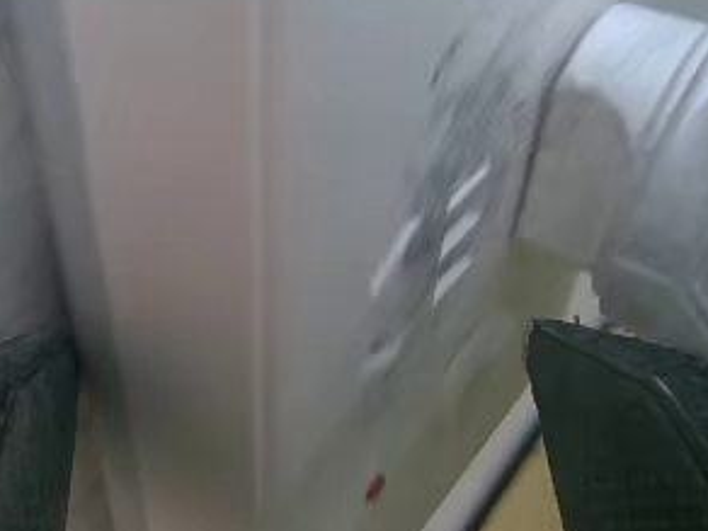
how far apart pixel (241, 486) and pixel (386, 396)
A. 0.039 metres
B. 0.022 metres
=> B.
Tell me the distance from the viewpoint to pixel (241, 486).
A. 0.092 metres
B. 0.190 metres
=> A.
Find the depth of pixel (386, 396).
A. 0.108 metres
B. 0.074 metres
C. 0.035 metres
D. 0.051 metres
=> A.
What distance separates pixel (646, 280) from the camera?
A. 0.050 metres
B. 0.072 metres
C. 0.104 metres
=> C.
